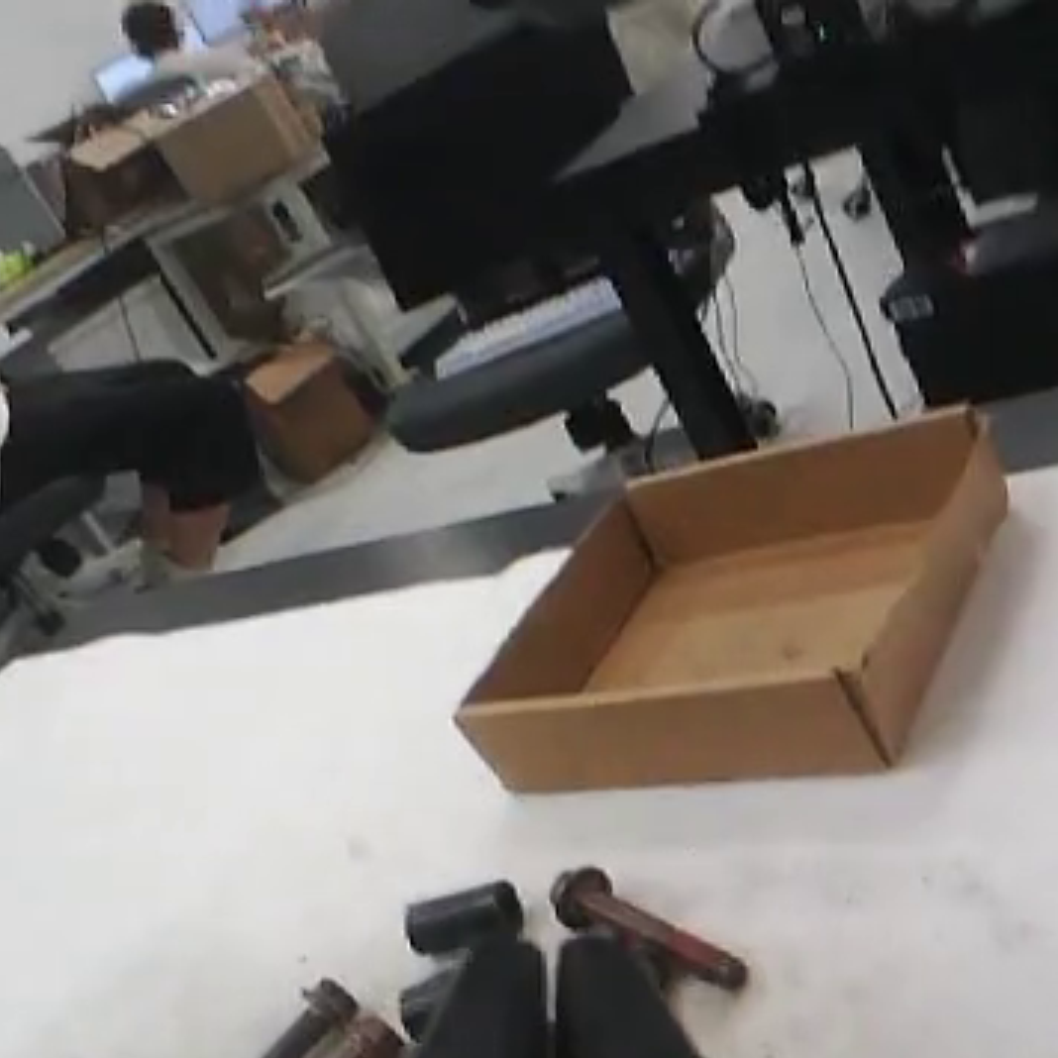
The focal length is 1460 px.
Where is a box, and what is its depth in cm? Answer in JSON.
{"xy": [750, 622], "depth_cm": 54.2}
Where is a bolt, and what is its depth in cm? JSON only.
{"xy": [583, 893], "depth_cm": 43.7}
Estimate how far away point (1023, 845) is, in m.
0.384
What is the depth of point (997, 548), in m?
0.512
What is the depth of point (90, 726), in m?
0.781
